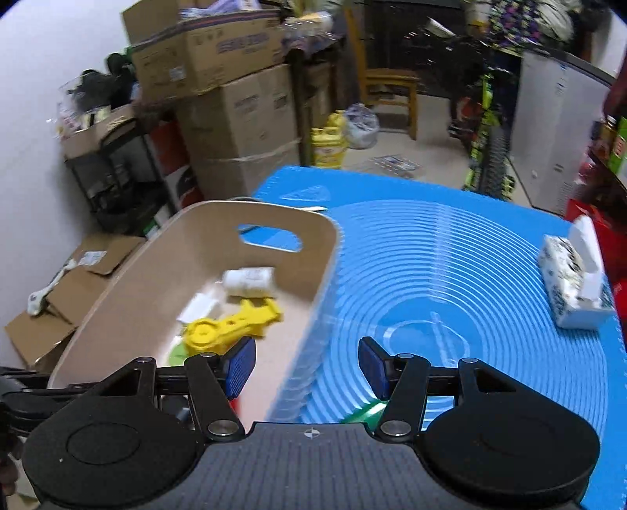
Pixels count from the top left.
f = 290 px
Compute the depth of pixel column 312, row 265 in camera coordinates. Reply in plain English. Approximately 32.8 centimetres.
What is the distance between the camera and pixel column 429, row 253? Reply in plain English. Maybe 39.3 centimetres.
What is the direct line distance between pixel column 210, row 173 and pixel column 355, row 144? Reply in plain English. ~96.4 centimetres
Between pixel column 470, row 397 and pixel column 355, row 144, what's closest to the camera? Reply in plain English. Pixel column 470, row 397 sits closer.
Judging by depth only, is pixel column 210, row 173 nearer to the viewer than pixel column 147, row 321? no
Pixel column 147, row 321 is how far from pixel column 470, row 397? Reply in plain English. Straight line: 32.5 centimetres.
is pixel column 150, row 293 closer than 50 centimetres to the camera yes
